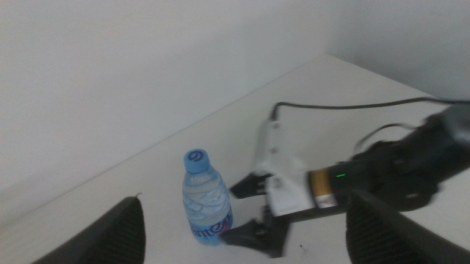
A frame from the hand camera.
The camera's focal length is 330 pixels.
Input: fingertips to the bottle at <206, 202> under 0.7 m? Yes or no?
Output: Yes.
